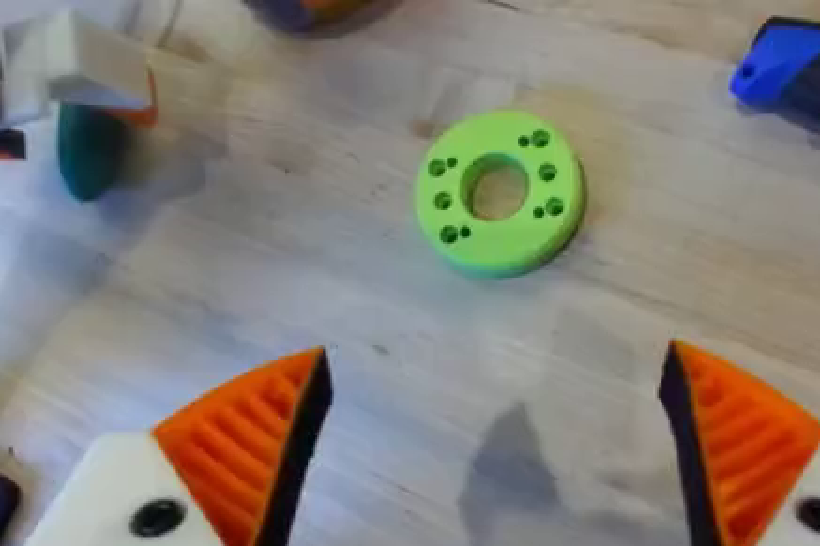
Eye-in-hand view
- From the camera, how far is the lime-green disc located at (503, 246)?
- approx. 356 millimeters
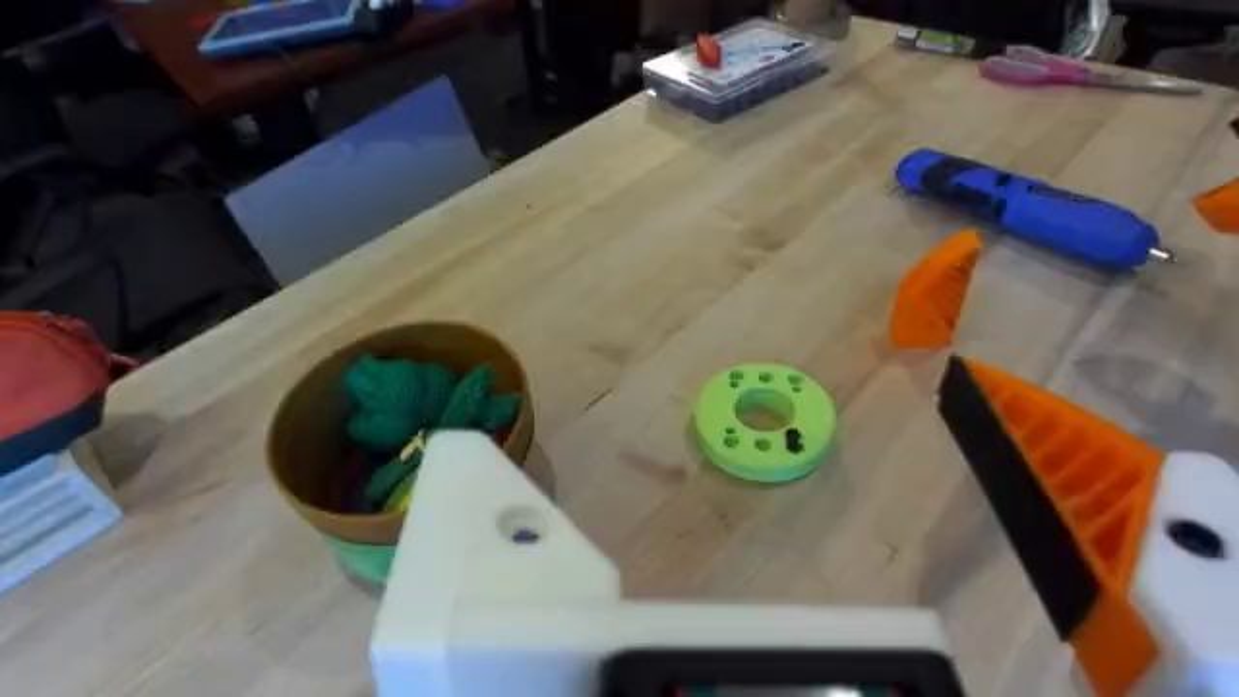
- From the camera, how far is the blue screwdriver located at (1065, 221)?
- approx. 542 millimeters
